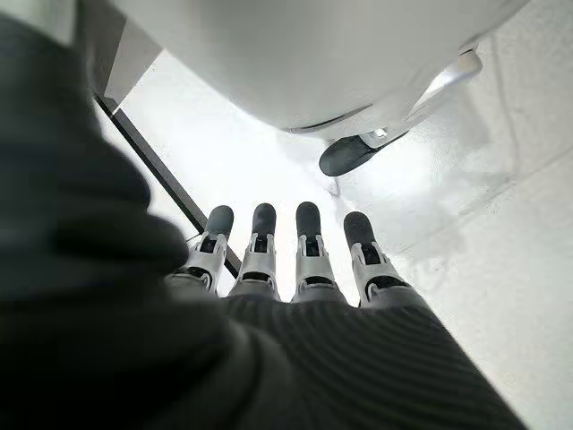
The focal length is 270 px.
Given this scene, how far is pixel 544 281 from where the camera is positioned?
0.46 m

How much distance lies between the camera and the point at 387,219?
48.9 cm

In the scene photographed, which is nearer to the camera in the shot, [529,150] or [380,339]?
[380,339]

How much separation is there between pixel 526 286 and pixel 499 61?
386 mm

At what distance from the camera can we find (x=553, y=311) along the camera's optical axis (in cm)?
47.0

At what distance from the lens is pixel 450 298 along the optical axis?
49.2cm

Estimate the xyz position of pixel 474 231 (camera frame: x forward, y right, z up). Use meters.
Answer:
(0.466, 0.368, -0.023)

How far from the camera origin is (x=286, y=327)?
64 millimetres

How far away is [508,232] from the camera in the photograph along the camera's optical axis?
1.510ft

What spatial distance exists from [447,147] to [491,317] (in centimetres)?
32.3

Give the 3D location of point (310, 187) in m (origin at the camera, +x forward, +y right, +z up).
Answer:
(0.502, 0.086, 0.058)

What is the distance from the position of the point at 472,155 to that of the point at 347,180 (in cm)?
20.3

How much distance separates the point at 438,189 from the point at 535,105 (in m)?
0.19

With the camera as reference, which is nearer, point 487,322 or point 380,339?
point 380,339

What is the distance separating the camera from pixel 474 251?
47.3 centimetres

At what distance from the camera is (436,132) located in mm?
446

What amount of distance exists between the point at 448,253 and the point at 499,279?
101 millimetres

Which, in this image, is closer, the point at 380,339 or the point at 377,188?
the point at 380,339

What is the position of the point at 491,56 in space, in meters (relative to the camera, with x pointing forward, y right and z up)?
(0.409, 0.354, 0.253)

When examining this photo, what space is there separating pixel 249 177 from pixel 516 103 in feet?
1.49

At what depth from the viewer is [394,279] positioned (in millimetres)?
89
